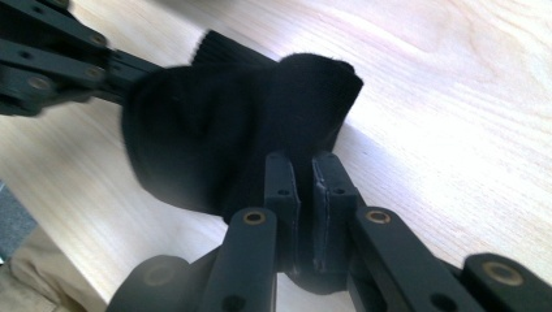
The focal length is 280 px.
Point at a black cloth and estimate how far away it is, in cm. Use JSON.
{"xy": [218, 112], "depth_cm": 13.0}
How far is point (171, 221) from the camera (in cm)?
17.5
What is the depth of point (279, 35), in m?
0.169
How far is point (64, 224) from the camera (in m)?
0.198
